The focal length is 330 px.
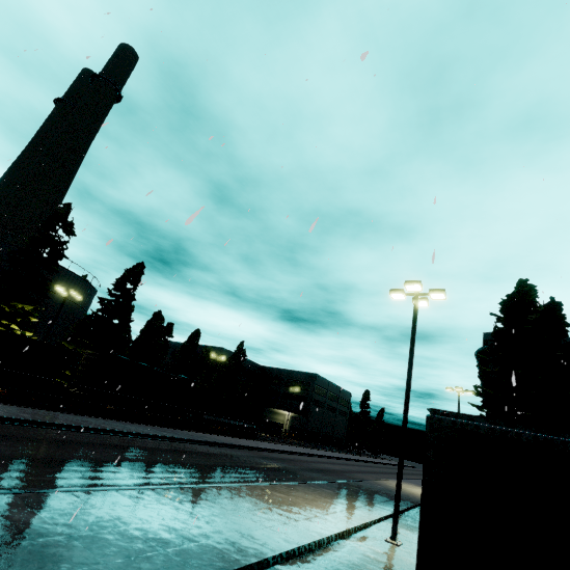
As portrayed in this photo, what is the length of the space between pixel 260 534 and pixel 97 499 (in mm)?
4343

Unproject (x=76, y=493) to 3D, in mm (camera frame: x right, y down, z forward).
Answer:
(-5401, 5459, 8648)

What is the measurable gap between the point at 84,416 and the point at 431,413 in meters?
27.6

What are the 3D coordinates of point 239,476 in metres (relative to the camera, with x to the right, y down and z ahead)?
(-2.45, 10.47, 17.88)

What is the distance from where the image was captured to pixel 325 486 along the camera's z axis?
772 inches

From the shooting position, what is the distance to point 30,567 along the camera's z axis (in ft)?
16.7

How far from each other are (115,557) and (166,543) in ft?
4.23

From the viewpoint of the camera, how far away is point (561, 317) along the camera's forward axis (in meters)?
18.9

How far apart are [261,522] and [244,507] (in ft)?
4.75

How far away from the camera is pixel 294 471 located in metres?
24.7

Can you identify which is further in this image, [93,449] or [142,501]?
[93,449]

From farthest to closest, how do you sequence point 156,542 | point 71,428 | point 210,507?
point 71,428 > point 210,507 > point 156,542

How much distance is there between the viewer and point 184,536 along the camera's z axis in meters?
7.55

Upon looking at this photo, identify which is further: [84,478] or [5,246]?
[5,246]

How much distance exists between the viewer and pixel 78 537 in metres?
6.36

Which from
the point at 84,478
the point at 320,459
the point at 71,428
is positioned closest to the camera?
the point at 84,478

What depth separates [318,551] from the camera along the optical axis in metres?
9.48

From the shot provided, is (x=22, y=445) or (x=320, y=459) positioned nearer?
(x=22, y=445)

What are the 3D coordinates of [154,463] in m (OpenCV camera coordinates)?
(-6.24, 8.63, 15.89)

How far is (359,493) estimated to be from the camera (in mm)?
19981

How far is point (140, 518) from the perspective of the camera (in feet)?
26.2

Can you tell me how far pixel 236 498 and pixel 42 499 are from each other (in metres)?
6.33

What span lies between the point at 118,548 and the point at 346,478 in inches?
1061
